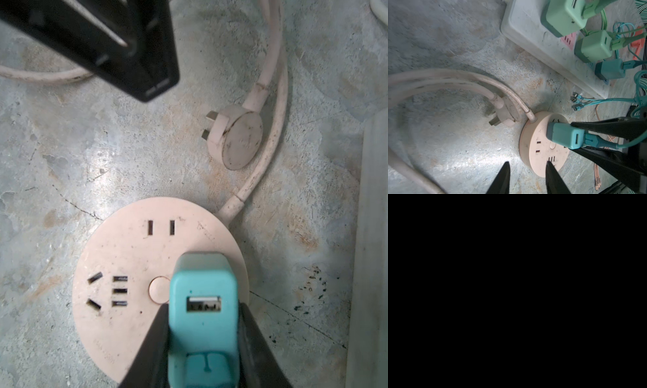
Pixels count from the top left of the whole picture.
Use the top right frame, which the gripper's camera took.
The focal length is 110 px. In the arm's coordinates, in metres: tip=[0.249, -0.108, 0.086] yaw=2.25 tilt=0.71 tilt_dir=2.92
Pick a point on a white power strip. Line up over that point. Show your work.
White power strip: pixel (526, 34)
Going straight down, the gripper lands at: (495, 138)
Gap right in the picture ~ 0.031 m
Gap up in the picture ~ 0.129 m
Picture right, in the arm's axes = (cos(yaw), sin(yaw)) = (cos(2.25), sin(2.25)) = (-0.628, 0.778)
Picture up, in the arm's axes = (-sin(yaw), cos(yaw)) = (-0.778, -0.628)
Move = gap right * picture right + gap up * picture up = 0.031 * (-0.628, 0.778) + 0.129 * (-0.778, -0.628) = (-0.120, -0.057) m
New position = tip + move = (0.249, -0.108) + (-0.120, -0.057) = (0.129, -0.165) m
Distance to move = sqrt((-0.120)**2 + (-0.057)**2) = 0.133 m
Lined up before moving (within 0.02 m)? 0.133 >= 0.02, so no
